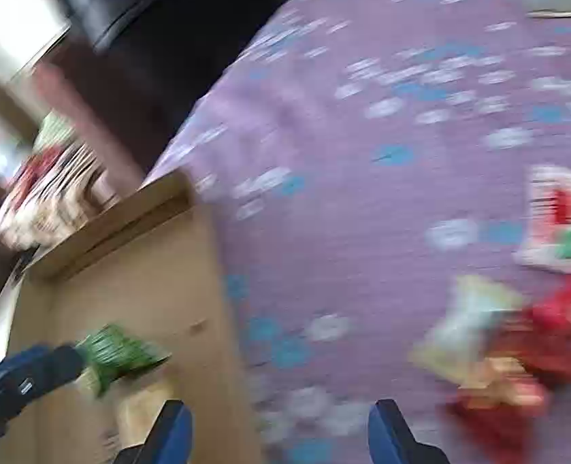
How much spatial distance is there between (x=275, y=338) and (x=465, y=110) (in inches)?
8.87

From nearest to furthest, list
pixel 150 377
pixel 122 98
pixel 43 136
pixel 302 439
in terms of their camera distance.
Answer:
pixel 302 439
pixel 150 377
pixel 122 98
pixel 43 136

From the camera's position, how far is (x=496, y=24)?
36.3 centimetres

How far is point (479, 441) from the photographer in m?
0.15

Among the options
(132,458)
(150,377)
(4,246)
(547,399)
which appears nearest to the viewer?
(132,458)

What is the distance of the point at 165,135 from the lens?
1506 millimetres

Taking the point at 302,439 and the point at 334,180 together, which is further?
the point at 334,180

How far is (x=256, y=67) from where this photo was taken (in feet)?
1.68

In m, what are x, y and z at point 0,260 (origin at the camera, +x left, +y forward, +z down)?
(2.134, 2.613, 0.127)

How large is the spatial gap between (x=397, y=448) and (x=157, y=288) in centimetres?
26.4

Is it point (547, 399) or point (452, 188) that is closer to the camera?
point (547, 399)

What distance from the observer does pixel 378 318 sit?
0.23 m

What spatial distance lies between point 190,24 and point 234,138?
0.61 meters

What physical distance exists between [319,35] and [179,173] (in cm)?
29.3

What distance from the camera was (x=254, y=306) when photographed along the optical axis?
0.27 m

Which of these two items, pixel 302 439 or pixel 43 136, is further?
pixel 43 136

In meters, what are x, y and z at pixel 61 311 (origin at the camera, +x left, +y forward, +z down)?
(0.211, 0.349, 0.069)

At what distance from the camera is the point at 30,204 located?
1.93 meters

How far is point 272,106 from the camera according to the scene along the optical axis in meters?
0.42

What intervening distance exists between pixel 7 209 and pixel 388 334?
2.64 metres

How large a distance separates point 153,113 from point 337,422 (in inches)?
57.63

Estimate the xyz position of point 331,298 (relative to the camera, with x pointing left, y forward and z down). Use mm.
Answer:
(-27, 247, 39)

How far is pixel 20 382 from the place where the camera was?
0.14 m
